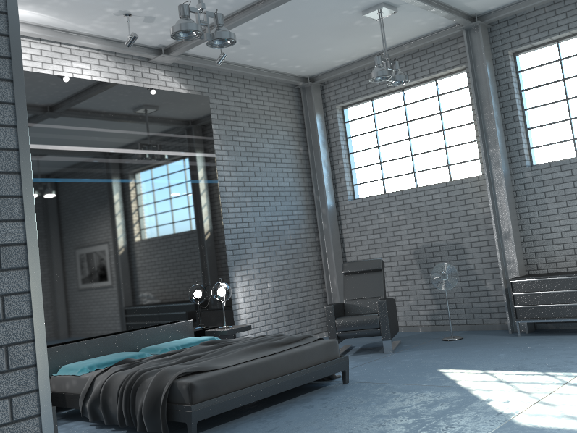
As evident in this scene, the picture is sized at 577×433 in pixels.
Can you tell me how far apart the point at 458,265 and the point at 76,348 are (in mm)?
4963

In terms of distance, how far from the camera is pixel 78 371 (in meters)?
6.00

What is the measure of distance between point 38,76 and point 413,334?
227 inches

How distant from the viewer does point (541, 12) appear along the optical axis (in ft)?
25.5

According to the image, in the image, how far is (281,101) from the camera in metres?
9.79

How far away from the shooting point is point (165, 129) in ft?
25.8

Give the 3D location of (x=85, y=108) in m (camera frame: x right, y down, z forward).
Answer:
(-2.26, -1.19, 7.09)

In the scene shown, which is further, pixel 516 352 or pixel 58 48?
pixel 58 48

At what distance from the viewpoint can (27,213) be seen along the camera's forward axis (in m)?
1.94

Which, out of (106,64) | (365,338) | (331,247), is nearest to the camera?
(106,64)

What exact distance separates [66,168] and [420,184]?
490 centimetres

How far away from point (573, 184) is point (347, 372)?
3.70 metres

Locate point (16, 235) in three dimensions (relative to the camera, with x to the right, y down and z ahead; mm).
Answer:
(-809, 57, 1911)

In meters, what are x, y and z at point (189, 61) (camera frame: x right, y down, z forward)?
(-1.27, -1.99, 8.18)

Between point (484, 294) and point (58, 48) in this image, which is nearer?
point (58, 48)

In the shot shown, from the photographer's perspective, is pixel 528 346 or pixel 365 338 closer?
pixel 528 346

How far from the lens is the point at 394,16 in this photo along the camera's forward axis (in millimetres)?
7756

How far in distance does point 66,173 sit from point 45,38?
4.80ft

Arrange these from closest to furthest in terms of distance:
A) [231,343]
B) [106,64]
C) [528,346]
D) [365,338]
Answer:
[231,343] < [528,346] < [106,64] < [365,338]

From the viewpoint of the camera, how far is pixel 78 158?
695 cm

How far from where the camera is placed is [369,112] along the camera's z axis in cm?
977

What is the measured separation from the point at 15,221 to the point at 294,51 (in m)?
7.14

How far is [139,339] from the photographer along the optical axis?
23.1 feet
